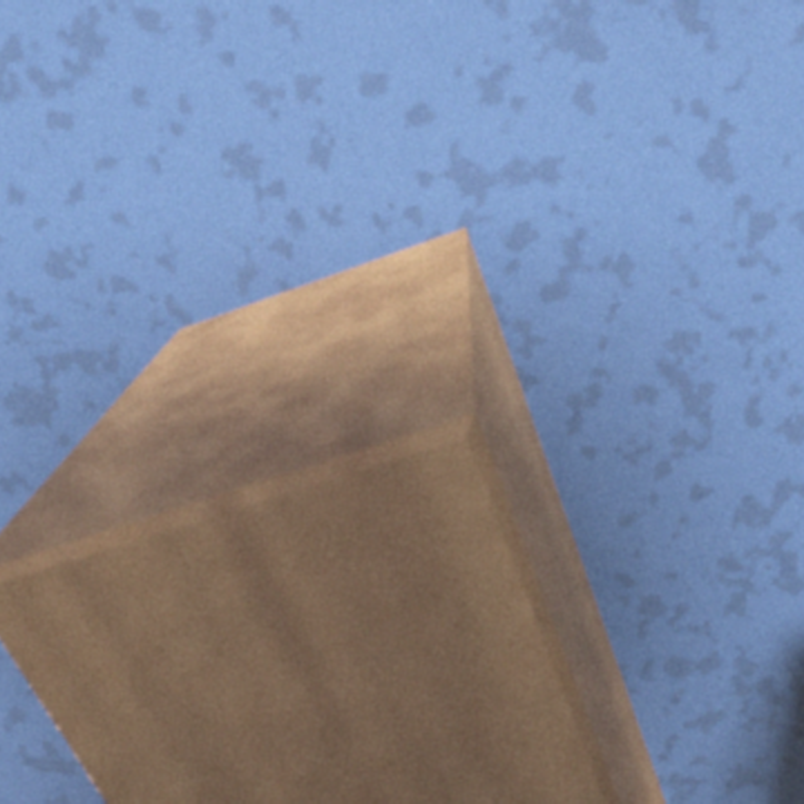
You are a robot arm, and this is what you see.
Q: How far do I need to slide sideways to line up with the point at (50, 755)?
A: 3.2 centimeters to the left
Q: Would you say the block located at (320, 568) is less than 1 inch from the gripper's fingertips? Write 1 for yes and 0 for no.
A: 0
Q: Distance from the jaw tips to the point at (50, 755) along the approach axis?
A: ~1.6 centimeters
